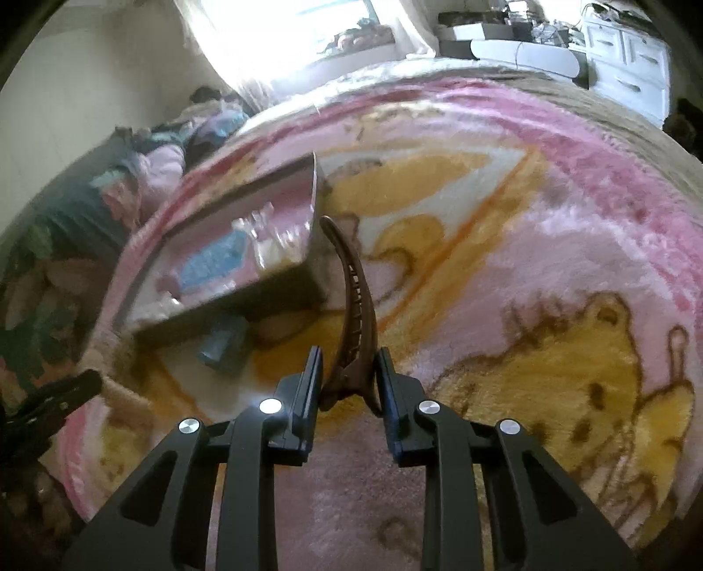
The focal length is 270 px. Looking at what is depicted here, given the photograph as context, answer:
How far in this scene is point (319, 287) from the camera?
19.3cm

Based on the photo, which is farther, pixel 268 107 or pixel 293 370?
pixel 268 107

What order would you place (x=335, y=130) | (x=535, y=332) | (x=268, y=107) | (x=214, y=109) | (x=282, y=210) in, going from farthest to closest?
(x=268, y=107) > (x=214, y=109) > (x=335, y=130) > (x=282, y=210) > (x=535, y=332)

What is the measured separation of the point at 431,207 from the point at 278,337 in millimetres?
169

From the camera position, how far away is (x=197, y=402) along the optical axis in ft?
0.566

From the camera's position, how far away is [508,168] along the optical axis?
0.737 ft

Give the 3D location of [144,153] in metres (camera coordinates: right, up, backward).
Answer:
(-0.841, 0.555, -0.763)

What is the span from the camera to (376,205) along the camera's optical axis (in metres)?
0.256

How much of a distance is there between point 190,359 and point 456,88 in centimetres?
72.5

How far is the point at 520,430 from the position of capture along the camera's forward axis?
0.061 m

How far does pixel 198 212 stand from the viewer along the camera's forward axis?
370 mm

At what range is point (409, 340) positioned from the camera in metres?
0.154

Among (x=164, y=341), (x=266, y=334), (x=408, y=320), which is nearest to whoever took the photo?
(x=408, y=320)

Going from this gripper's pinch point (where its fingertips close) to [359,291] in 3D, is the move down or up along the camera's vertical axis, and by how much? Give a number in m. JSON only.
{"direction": "up", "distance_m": 0.035}

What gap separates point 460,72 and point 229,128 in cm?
114.8

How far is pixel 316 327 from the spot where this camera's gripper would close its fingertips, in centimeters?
6.3

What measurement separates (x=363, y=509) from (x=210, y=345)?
5.91 inches

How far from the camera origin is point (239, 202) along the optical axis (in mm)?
363

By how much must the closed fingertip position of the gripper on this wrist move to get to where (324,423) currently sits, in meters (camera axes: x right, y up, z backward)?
(-0.015, -0.038, -0.006)

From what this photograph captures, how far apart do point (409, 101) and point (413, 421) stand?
0.623 m

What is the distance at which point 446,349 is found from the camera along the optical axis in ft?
0.461

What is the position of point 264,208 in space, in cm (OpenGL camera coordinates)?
(-11.4, 10.8, -34.2)

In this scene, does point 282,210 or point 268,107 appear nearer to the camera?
point 282,210

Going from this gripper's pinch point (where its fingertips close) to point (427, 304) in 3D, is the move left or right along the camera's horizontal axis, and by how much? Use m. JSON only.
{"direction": "right", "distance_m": 0.048}

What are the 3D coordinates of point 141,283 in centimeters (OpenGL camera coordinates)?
(-31.5, 0.8, -32.0)

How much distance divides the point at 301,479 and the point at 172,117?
3.168 m

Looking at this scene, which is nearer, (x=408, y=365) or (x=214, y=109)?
(x=408, y=365)
